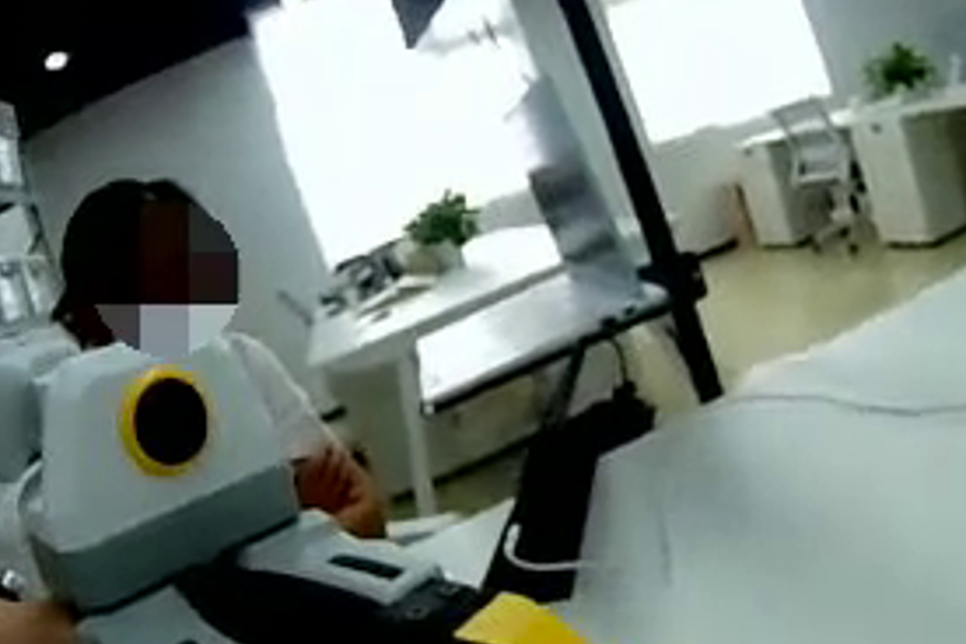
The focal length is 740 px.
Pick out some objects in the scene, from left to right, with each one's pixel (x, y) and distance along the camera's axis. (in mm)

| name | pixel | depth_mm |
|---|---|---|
| green potted plant | [439, 232] | 3485 |
| white desk | [498, 264] | 2891 |
| white office chair | [820, 159] | 4396 |
| green potted plant | [897, 68] | 4003 |

